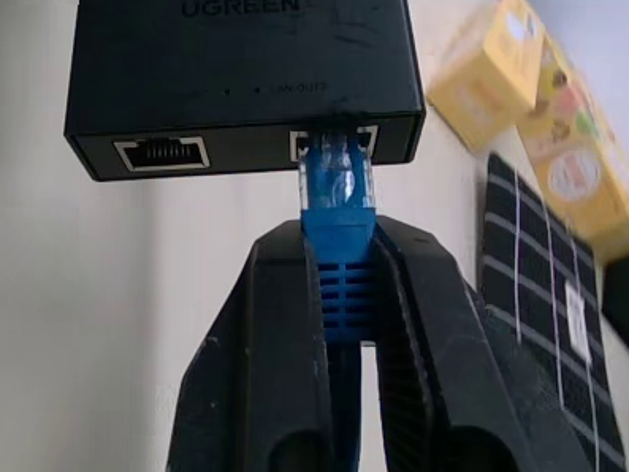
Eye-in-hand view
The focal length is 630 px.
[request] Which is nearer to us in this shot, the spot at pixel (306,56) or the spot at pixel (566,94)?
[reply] The spot at pixel (306,56).
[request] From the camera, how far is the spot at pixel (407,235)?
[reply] 9.0 cm.
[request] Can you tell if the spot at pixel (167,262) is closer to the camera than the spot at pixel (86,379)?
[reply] No.
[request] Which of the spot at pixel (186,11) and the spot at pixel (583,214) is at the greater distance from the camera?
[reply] The spot at pixel (583,214).
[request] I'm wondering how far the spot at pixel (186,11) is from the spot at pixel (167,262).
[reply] 14.3 cm.
